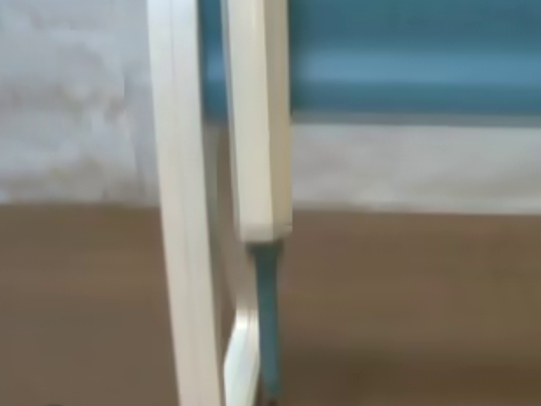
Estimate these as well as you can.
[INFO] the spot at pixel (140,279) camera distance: 20 in.
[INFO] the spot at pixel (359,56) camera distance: 9 in.
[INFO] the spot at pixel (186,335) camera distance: 11 in.
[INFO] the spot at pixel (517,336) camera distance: 16 in.
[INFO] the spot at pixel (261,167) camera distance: 9 in.
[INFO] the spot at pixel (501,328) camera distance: 16 in.
